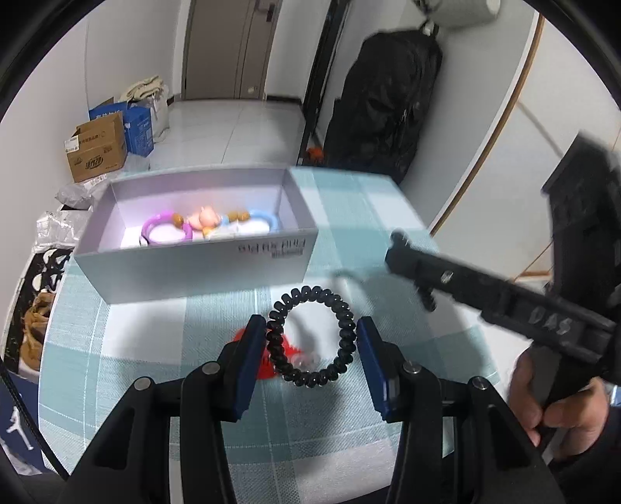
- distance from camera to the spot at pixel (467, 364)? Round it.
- 18 centimeters.
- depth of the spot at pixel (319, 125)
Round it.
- 130 centimeters.
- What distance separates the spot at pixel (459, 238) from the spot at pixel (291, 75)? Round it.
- 222 centimeters.
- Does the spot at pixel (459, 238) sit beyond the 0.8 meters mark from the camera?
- Nope.
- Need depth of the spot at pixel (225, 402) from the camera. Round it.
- 6 centimeters.
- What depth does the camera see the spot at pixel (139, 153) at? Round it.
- 90 centimeters.
